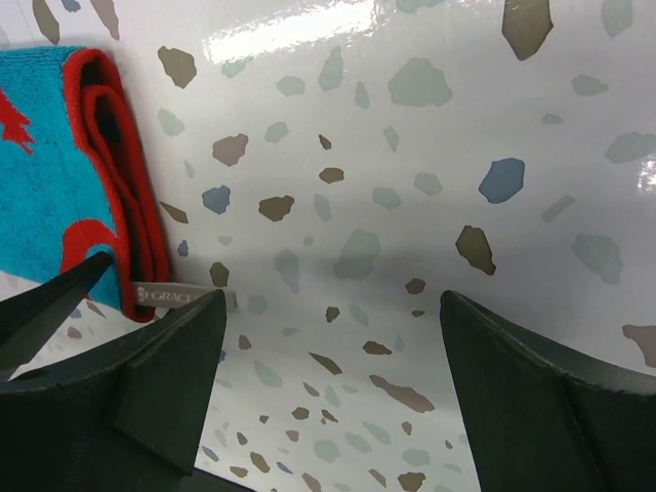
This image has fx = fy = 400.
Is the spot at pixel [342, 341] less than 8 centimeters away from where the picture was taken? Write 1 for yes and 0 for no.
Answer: 0
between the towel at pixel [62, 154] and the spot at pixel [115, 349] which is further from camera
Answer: the towel at pixel [62, 154]
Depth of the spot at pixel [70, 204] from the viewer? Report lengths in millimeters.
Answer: 212 millimeters
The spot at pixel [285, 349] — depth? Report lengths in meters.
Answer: 0.21 meters
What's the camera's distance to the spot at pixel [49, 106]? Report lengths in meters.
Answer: 0.18 meters
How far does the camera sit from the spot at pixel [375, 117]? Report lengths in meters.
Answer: 0.14 meters
